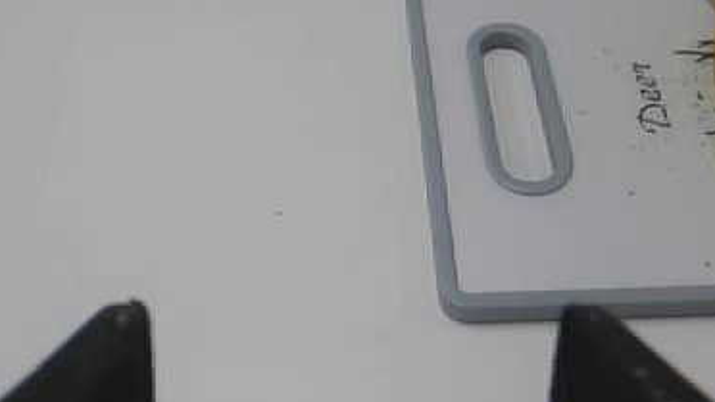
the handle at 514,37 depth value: 19 inches
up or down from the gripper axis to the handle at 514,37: down
